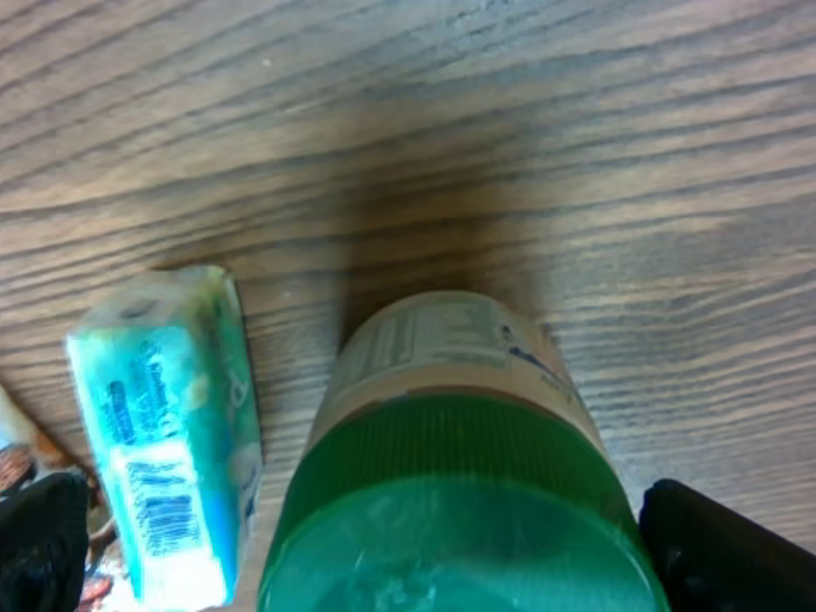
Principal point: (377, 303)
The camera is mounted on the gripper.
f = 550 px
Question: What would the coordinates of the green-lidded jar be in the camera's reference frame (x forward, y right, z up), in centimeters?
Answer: (7.3, 1.0, -2.8)

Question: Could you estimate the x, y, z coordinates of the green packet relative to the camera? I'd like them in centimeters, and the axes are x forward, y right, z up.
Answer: (11.3, -4.5, -0.8)

